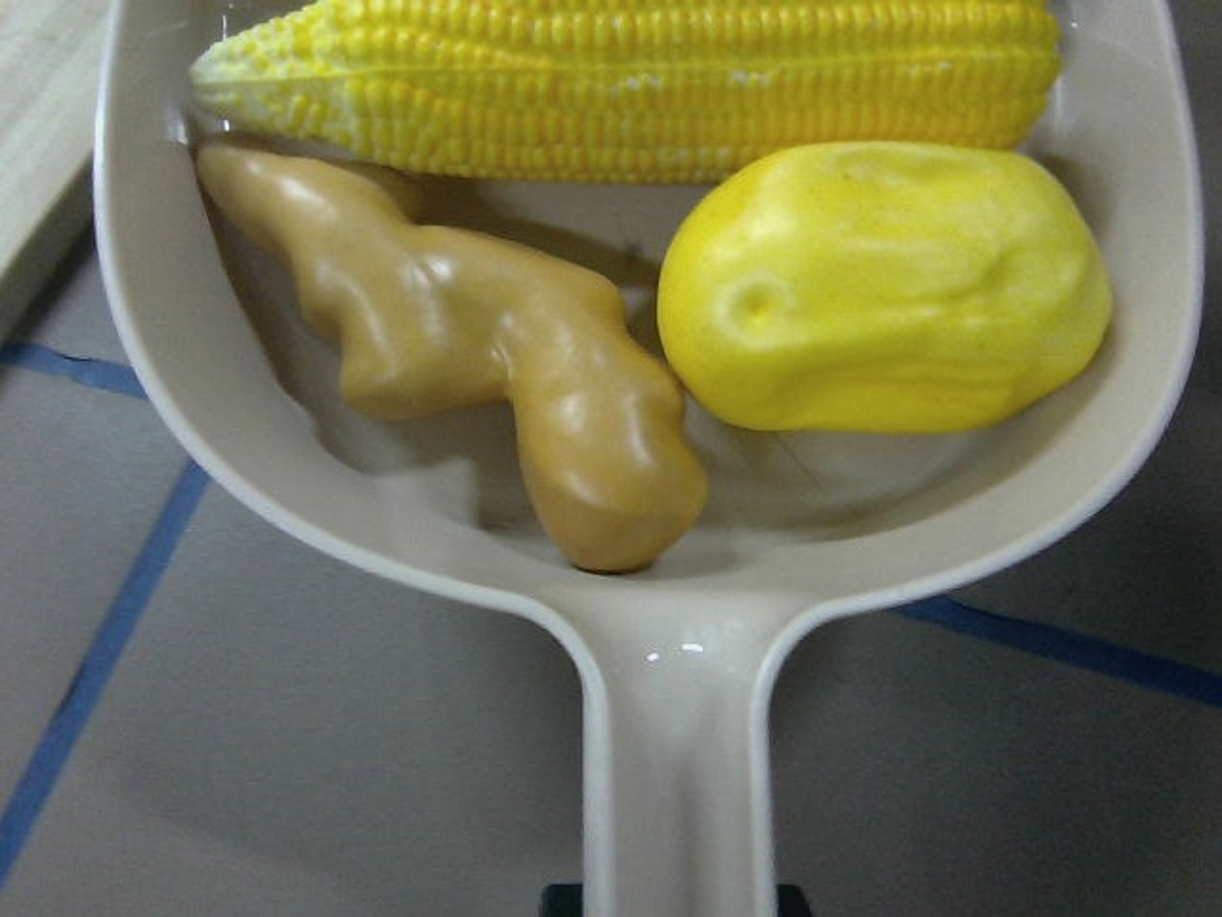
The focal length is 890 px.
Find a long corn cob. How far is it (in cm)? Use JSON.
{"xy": [632, 85], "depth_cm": 18.1}
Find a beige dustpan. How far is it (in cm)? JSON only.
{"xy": [680, 688], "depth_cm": 14.9}
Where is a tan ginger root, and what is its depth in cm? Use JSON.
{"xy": [485, 363], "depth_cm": 18.5}
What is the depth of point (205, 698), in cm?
25.2
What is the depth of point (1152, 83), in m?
0.20
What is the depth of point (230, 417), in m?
0.17
